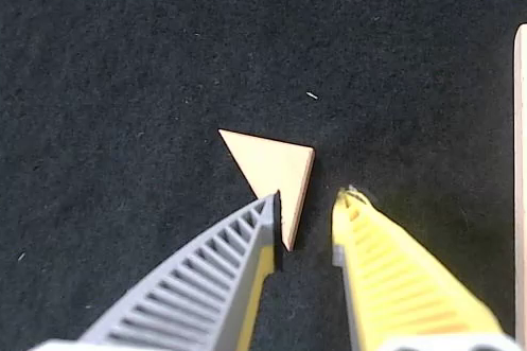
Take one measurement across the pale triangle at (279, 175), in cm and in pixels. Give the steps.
True span ≈ 2.3 cm
Endpoints: (254, 190), (313, 155)
Apparent span = sqrt((313 - 254)^2 + (190 - 155)^2) = 69 px
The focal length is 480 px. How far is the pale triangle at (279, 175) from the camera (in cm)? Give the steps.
Depth = focal length * true span / apparent span = 480 * 2.3 / 69 = 16.0 cm
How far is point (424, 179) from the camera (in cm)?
16.0
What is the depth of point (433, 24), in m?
0.181
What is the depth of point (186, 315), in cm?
8.5
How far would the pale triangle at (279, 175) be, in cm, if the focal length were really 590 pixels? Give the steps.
Depth = focal length * true span / apparent span = 590 * 2.3 / 69 = 19.7 cm
